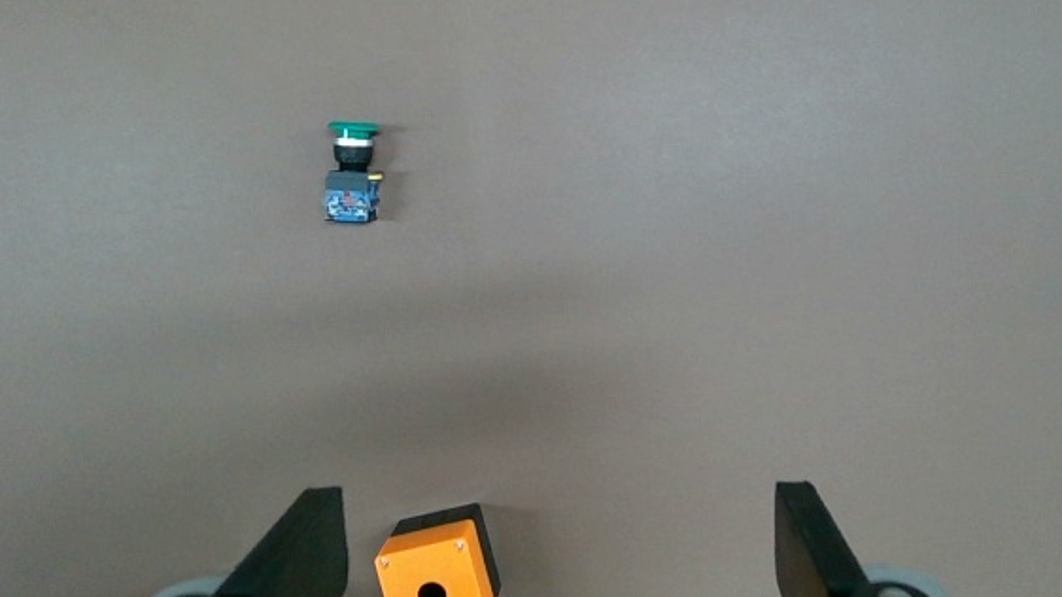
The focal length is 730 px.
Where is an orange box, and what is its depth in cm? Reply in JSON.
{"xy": [439, 577], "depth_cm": 55.2}
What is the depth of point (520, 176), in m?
0.59
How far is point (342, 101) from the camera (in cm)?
58.8
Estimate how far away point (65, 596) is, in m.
0.62
